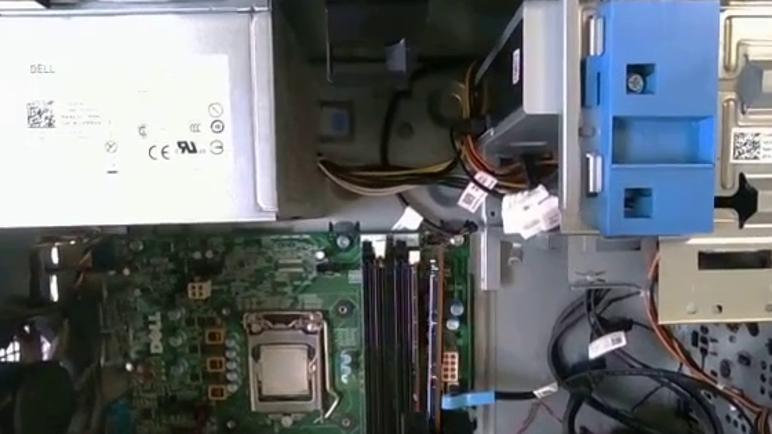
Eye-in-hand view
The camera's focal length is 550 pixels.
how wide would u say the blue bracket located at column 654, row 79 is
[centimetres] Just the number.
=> 4.5
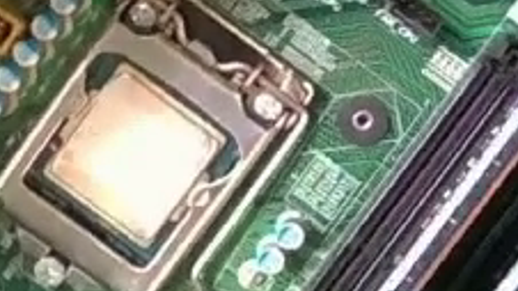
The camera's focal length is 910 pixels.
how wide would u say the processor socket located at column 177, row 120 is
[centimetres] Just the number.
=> 5.0
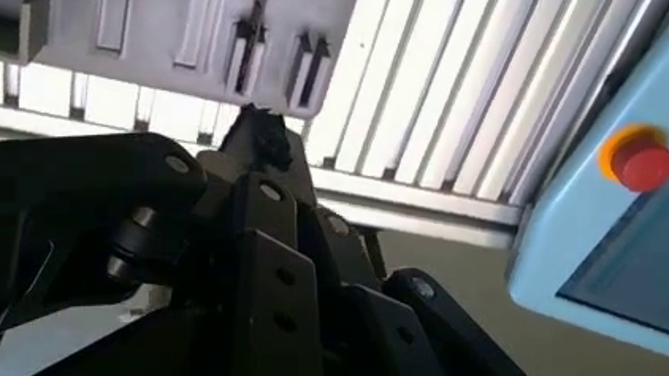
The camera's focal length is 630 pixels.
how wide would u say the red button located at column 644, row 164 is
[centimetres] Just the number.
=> 2.8
